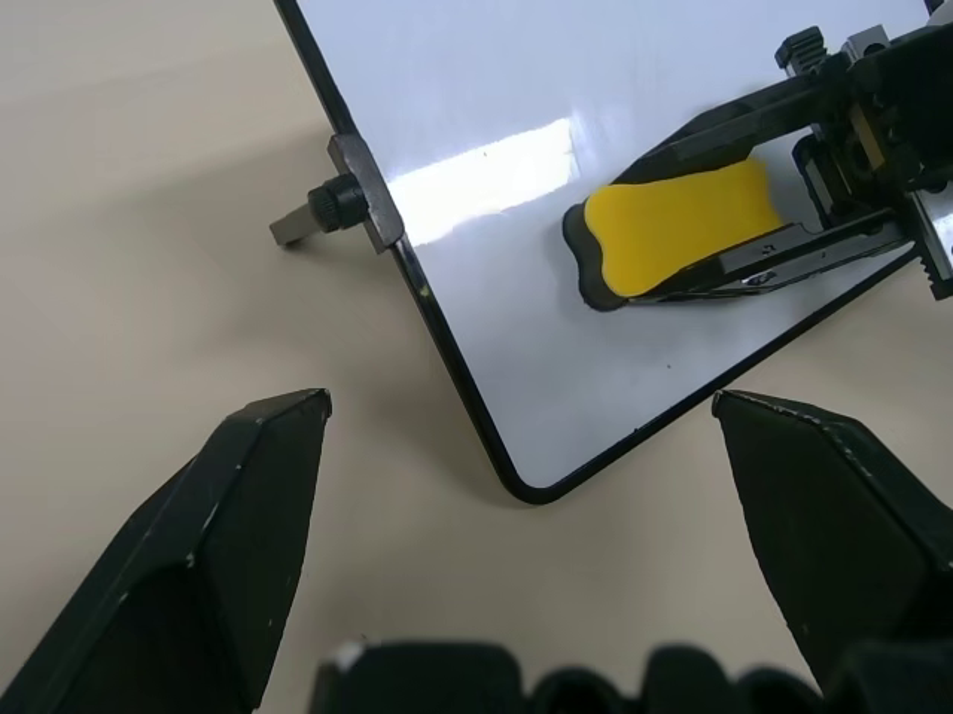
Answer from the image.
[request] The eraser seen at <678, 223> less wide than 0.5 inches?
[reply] No
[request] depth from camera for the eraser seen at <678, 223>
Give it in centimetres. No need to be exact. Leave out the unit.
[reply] 17
